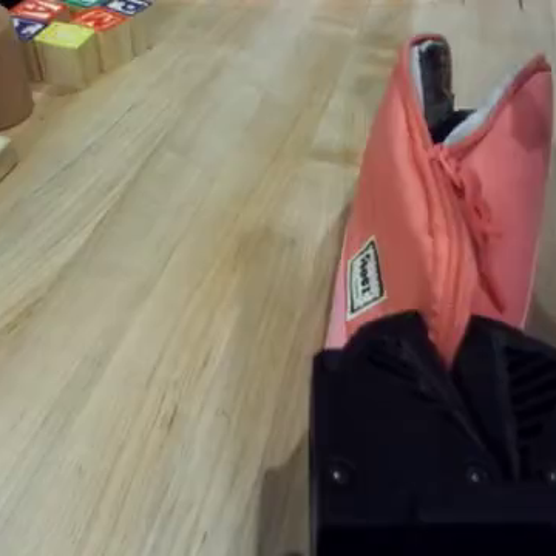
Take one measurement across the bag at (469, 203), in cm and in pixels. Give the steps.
True size ~ 7.9 cm
Edge pixels: (357, 186), (540, 215)
Size in the image = sqrt((540 - 357)**2 + (215 - 186)**2) = 185 px
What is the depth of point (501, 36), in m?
0.532
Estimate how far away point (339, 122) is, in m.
0.398
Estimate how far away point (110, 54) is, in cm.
40.0
